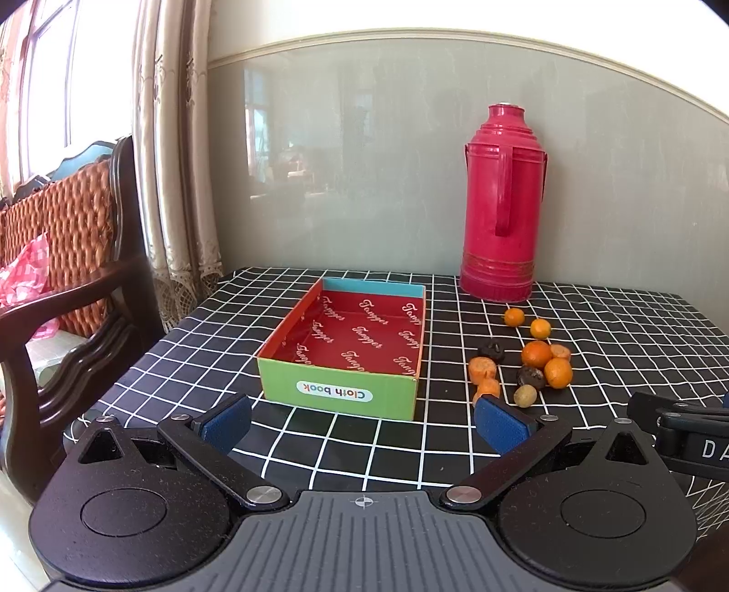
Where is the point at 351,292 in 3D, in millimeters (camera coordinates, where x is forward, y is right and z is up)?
(535, -19, 34)

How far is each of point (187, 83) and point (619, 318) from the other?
1.012 m

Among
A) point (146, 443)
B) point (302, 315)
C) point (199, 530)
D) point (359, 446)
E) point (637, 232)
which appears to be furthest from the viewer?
point (637, 232)

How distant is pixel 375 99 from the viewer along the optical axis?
0.607 meters

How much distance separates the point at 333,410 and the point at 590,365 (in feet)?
1.154

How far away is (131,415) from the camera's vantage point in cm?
31.5

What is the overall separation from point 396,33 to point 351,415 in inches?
28.43

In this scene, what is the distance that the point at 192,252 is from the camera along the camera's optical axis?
0.702 m

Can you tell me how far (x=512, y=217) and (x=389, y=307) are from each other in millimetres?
260

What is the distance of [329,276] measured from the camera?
2.355 ft

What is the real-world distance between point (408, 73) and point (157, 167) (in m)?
0.561

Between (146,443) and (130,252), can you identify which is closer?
(146,443)

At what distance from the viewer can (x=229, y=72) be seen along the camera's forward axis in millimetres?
616

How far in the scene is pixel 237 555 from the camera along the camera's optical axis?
4.2cm

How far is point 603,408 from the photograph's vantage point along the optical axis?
0.317 metres

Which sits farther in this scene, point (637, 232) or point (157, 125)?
point (637, 232)

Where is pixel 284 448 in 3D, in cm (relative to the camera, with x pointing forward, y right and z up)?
(29.6, -7.4, -12.7)

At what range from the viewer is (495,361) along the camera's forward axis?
410mm

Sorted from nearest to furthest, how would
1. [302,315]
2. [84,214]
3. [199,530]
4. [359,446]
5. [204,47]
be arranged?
[199,530], [359,446], [302,315], [204,47], [84,214]

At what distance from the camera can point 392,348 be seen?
45.5 cm

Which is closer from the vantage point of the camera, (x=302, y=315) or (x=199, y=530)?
(x=199, y=530)

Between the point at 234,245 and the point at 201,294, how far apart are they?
0.151 m

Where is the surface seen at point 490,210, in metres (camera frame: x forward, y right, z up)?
(0.525, 0.213, 0.174)
